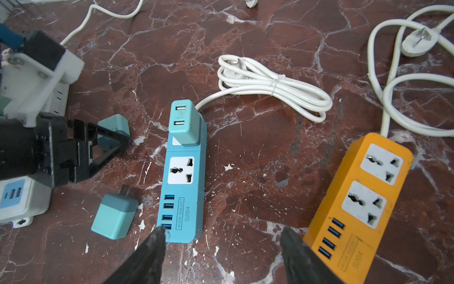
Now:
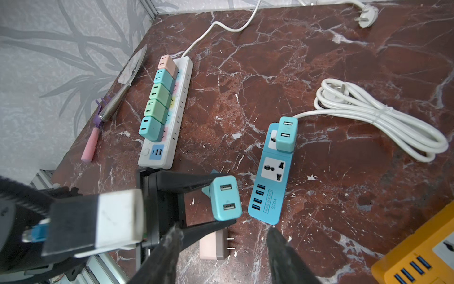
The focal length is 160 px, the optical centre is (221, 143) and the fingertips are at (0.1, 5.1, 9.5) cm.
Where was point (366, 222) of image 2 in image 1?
[286, 198]
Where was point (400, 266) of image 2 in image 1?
[321, 236]
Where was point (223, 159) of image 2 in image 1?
[125, 174]
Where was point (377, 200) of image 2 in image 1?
[292, 171]
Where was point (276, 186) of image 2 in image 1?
[187, 190]
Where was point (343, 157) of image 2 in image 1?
[255, 136]
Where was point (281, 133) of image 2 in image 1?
[174, 121]
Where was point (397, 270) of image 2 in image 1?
[320, 241]
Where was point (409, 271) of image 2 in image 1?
[329, 239]
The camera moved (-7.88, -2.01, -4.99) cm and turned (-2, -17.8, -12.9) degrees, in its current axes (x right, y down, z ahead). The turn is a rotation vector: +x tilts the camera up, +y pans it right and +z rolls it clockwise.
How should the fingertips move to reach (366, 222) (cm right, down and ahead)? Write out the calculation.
Same point in image 1: (286, 198)
Lens distortion: small
With the camera's turn undone = (286, 198) rotated by (2, 17.8, 12.9) degrees = (335, 223)
Shift in x = 335 - 366 = -31 px
Pixels from centre = 335 - 221 = 114 px
Depth = (focal length * move right - pixels from centre * move ahead) / shift = (160 * (-7.88) - 114 * (-4.99)) / (-31) = (-1260.8 - (-568.86)) / (-31) = -691.94 / (-31) = 22.3 cm
Right of the camera ~ 20.3 cm
Down from the camera ~ 10.3 cm
From the fingertips = (right, down, depth) - fingertips = (20.3, 10.3, 22.3) - (0.1, 5.1, 9.5) = (20.2, 5.2, 12.8) cm
If I closed now, would that point be between the fingertips? no
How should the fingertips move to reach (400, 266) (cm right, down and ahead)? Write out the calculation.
Same point in image 1: (321, 236)
Lens distortion: small
With the camera's turn undone = (321, 236) rotated by (2, 17.8, 12.9) degrees = (373, 284)
Shift in x = 373 - 400 = -27 px
Pixels from centre = 373 - 221 = 152 px
Depth = (focal length * move right - pixels from centre * move ahead) / shift = (160 * (-7.88) - 152 * (-4.99)) / (-27) = (-1260.8 - (-758.48)) / (-27) = -502.32 / (-27) = 18.6 cm
Right of the camera ~ 20.9 cm
Down from the camera ~ 13.4 cm
From the fingertips = (right, down, depth) - fingertips = (20.9, 13.4, 18.6) - (0.1, 5.1, 9.5) = (20.8, 8.3, 9.1) cm
If I closed now, would that point be between the fingertips? no
